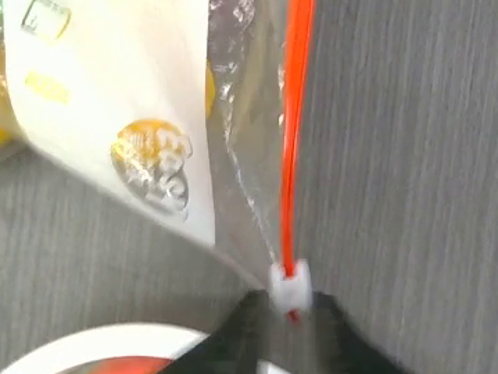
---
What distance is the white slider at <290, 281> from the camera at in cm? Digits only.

13.3

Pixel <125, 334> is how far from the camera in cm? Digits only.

19.4

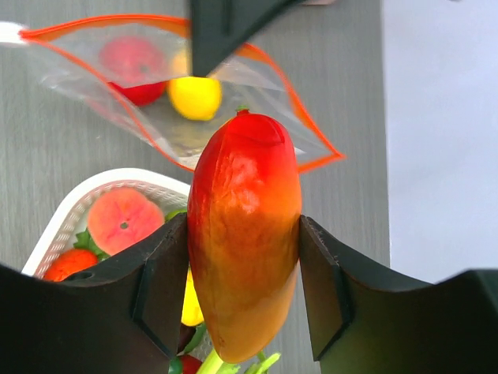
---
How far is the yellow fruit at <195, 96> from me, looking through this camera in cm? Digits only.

37.4

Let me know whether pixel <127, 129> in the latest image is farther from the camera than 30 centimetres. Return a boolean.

True

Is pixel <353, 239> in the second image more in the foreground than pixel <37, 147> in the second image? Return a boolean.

False

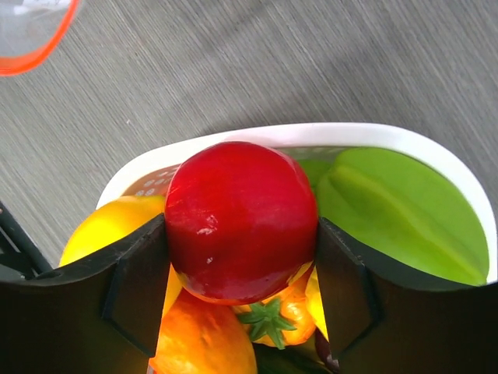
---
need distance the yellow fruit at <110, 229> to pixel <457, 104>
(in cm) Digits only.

24.7

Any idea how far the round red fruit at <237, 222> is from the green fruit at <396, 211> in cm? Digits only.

7.5

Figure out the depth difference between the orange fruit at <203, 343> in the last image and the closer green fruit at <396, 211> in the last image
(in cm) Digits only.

4.3

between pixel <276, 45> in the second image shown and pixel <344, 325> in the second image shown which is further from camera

pixel <276, 45> in the second image shown

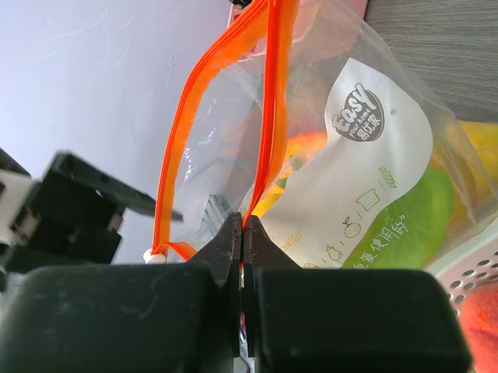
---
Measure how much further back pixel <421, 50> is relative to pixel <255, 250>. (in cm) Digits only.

21.8

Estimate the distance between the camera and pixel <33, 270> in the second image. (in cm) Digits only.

27.6

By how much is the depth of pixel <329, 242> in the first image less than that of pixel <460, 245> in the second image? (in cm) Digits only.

21.3

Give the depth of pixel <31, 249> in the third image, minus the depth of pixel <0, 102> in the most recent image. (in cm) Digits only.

-21.0

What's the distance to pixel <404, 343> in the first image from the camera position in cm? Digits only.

29.3

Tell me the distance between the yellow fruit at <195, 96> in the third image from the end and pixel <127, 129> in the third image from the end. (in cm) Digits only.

10.0

